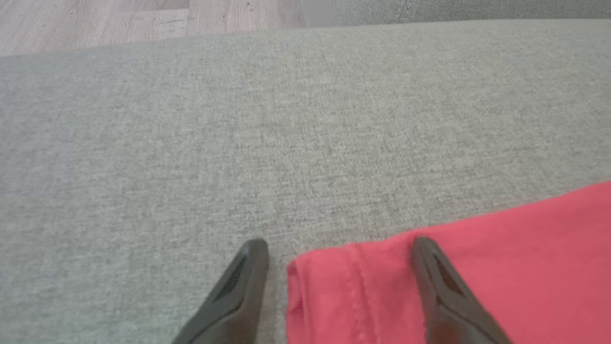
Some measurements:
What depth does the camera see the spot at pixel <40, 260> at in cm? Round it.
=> That's 10 cm.
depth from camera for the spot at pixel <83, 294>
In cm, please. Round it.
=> That's 10 cm.
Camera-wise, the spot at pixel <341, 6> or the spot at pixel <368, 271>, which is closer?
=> The spot at pixel <368, 271> is closer.
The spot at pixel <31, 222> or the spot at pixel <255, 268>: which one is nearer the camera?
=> It's the spot at pixel <255, 268>.
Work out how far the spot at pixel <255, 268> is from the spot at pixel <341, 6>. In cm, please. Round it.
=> Looks like 38 cm.
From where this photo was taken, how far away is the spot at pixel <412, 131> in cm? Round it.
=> About 13 cm from the camera.
